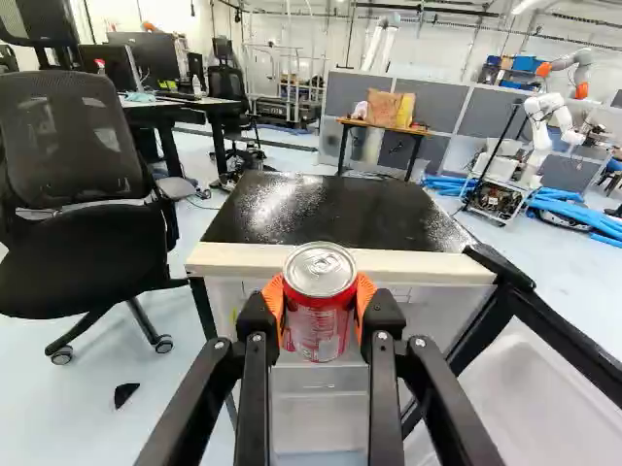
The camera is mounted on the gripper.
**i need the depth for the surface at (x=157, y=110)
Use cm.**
163.4 cm

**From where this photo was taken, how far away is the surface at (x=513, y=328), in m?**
0.316 m

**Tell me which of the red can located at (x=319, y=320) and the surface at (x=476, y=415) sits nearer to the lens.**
the surface at (x=476, y=415)

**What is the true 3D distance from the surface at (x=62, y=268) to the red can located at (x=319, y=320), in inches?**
35.4 in

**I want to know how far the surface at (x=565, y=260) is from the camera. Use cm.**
199.5 cm

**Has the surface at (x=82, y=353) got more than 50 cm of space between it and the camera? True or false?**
true

